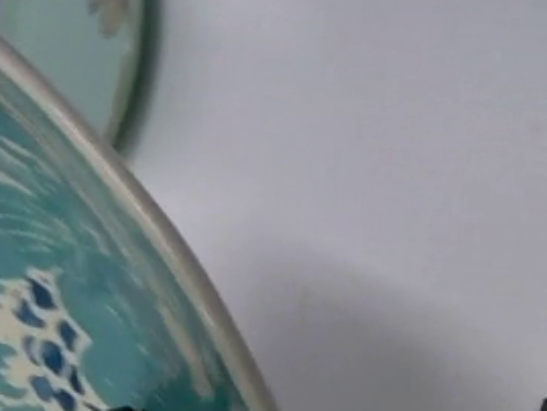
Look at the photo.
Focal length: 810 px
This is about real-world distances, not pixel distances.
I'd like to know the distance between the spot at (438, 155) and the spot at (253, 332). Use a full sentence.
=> Going straight from the spot at (438, 155) to the spot at (253, 332) covers 12.4 centimeters.
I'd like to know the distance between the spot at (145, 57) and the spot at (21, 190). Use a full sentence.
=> Going straight from the spot at (145, 57) to the spot at (21, 190) covers 33.1 centimeters.
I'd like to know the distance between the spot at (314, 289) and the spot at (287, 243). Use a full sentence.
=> Going straight from the spot at (314, 289) to the spot at (287, 243) covers 2.7 centimeters.
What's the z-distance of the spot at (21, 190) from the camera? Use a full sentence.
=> Looking through the camera, the spot at (21, 190) is about 14.6 centimeters away.
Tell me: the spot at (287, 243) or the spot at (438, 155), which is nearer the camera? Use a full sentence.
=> Of the spot at (287, 243) and the spot at (438, 155), the shallower in depth is the spot at (438, 155).
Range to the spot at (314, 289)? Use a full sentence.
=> The spot at (314, 289) appears at a camera distance of 33.3 centimeters.
